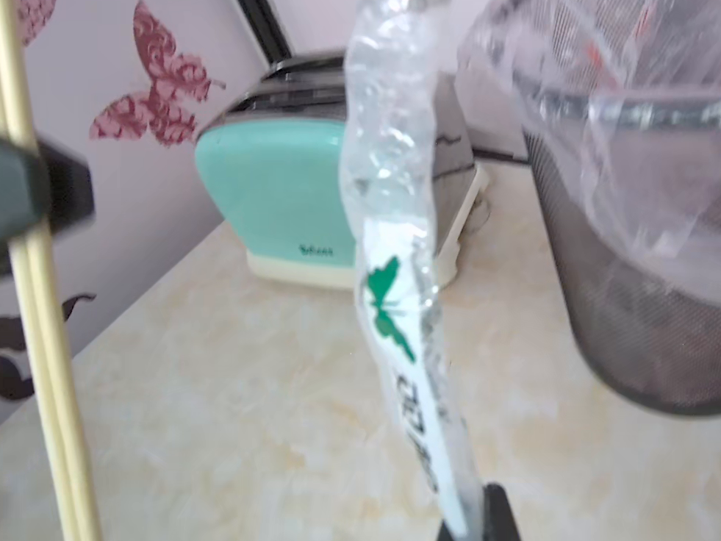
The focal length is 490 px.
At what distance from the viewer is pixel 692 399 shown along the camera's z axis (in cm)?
32.0

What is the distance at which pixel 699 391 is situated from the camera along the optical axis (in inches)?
12.17

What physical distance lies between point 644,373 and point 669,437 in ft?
0.186

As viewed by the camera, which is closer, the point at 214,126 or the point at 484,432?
the point at 484,432

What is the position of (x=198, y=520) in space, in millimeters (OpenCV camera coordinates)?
(-126, 193, 472)

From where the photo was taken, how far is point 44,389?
15.4 centimetres

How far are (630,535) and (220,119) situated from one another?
488 mm

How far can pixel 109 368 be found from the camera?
0.655 metres

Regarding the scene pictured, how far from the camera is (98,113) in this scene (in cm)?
70.3

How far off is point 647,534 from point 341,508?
0.233 meters

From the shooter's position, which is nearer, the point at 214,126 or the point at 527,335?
the point at 527,335

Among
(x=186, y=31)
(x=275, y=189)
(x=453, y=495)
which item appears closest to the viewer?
(x=453, y=495)

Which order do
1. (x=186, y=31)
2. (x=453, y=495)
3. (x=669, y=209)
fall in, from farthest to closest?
1. (x=186, y=31)
2. (x=669, y=209)
3. (x=453, y=495)

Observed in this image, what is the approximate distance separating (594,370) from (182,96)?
65.2cm

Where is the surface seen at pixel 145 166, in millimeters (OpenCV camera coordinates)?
(-276, -135, 754)

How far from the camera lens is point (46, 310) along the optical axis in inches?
5.91

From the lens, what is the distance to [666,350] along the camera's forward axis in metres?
0.294

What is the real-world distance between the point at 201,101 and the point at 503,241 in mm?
495

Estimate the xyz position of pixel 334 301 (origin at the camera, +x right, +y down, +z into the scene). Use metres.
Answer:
(-0.023, 0.030, 0.583)

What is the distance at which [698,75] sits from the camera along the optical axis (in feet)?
1.072

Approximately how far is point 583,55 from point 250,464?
1.393ft

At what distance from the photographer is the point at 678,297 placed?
255 millimetres

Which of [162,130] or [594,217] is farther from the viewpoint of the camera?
[162,130]
